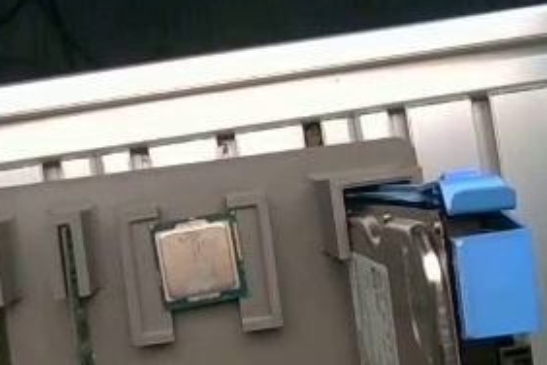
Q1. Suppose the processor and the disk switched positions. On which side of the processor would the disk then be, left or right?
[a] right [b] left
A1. b

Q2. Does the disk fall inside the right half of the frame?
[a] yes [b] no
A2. a

